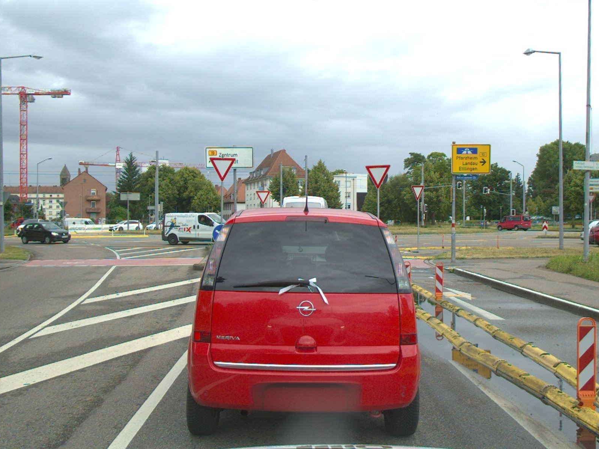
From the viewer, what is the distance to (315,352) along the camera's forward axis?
3.79 meters

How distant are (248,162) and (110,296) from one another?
1127 cm

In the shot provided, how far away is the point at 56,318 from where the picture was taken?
10078 millimetres

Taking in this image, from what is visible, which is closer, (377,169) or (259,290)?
(259,290)

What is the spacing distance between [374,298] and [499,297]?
9702 mm

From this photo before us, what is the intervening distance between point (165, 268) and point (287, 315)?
1660 centimetres

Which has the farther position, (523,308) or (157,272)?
(157,272)

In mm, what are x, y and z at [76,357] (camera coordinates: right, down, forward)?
(-2507, 1431, 6872)

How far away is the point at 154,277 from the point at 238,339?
13619 mm

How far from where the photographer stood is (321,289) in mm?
3942

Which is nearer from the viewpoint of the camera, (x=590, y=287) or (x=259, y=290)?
(x=259, y=290)

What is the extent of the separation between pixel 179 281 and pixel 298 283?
1216 centimetres

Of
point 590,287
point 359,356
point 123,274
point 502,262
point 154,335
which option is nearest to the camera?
point 359,356

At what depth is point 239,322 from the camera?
3917mm

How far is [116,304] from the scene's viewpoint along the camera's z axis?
1142cm

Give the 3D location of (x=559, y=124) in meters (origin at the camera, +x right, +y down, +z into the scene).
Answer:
(13.15, -4.83, 30.22)

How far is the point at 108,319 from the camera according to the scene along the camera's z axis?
32.1 ft

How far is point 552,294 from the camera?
12.4m

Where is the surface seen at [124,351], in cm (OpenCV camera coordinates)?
(-205, 141, 714)

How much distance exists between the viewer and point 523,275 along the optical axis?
642 inches

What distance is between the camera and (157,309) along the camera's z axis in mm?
10674

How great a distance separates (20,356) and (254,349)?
4.51 m

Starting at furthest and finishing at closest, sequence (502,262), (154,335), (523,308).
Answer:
(502,262)
(523,308)
(154,335)
